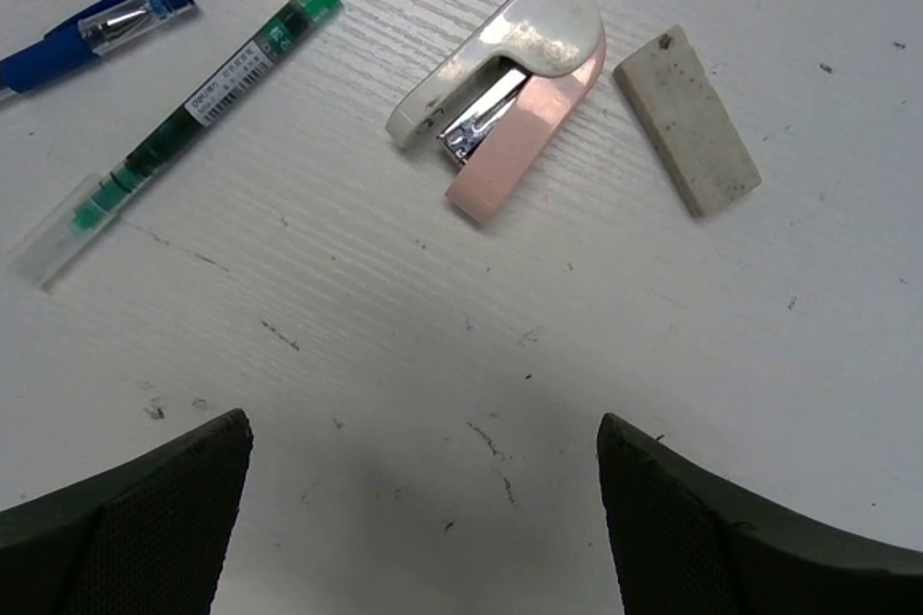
Estimate the true distance between the blue pen @ column 124, row 16 and the white eraser @ column 663, row 81.
a) 36.1 cm
b) 16.6 cm
b) 16.6 cm
The white eraser @ column 663, row 81: how long?
a) 5.3 cm
b) 7.8 cm
a) 5.3 cm
